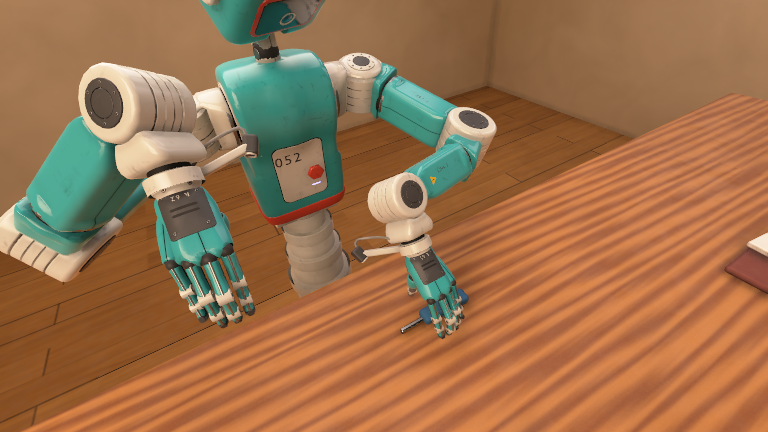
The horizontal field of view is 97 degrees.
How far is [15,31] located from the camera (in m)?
1.618

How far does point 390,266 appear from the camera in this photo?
0.596 metres

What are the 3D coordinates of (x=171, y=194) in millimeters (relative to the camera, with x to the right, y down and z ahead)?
(-167, -17, 270)

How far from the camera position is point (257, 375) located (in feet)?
1.515

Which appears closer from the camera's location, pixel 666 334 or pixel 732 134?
pixel 666 334

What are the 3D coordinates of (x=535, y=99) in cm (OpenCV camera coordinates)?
(127.5, -98.1, 289.1)

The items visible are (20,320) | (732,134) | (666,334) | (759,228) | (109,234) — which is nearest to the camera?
(109,234)

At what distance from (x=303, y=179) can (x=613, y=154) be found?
726 mm

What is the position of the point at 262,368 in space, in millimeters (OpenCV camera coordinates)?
(-166, 208, 469)

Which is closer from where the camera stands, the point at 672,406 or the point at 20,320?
the point at 672,406

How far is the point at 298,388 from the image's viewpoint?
44.4 centimetres

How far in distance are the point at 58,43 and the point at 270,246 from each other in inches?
57.22

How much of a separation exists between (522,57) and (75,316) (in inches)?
131.44

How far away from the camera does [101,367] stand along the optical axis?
51.38 inches

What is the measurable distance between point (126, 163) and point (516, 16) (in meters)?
3.204

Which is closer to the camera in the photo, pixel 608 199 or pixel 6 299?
pixel 608 199

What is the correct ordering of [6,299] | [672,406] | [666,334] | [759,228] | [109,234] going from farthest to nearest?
[6,299] → [759,228] → [666,334] → [672,406] → [109,234]

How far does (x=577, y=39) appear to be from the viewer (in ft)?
7.915

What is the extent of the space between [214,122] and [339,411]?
1.435 ft

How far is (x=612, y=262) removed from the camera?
22.32 inches

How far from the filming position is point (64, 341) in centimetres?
140.8

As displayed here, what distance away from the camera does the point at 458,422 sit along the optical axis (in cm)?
40.0

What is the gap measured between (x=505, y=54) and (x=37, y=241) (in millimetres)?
3322
